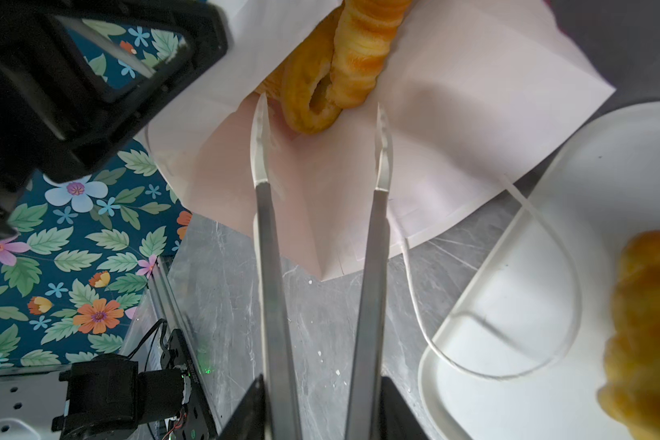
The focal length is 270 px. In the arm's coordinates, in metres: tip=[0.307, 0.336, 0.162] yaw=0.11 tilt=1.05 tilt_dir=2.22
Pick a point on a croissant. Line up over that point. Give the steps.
Croissant: pixel (369, 22)
Going straight down, the gripper lands at: (450, 367)
Offset right in the image ≈ 0.012 m, after correcting for the viewing angle (in raw pixels, the point is left of the landing spot)
Offset up in the image ≈ 0.215 m
Image right, in the arm's axes = (cos(yaw), sin(yaw)) = (cos(0.11), sin(0.11)) = (0.994, 0.110)
Image up, in the arm's axes = (-sin(yaw), cos(yaw)) = (-0.110, 0.994)
Move = offset right · image right + offset up · image up = 0.012 · (0.994, 0.110) + 0.215 · (-0.110, 0.994) = (-0.012, 0.215) m
Goal = tip + move = (0.307, 0.336) + (-0.012, 0.215) = (0.295, 0.551) m
Distance to move = √((-0.012)² + 0.215²) = 0.215 m
Lined up to begin with (within 0.02 m)? 0.215 ≥ 0.02, so no
